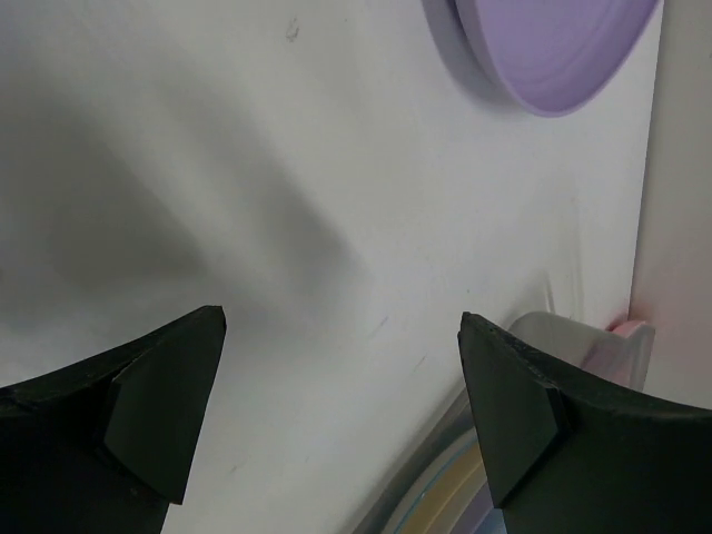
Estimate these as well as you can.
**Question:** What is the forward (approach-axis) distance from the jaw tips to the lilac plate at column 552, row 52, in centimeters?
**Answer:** About 16.1 cm.

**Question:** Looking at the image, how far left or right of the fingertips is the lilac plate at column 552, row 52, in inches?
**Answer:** 4.4 in right.

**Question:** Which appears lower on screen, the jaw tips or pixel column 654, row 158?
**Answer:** The jaw tips.

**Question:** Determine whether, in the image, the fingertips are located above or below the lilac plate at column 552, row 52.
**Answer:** Below.

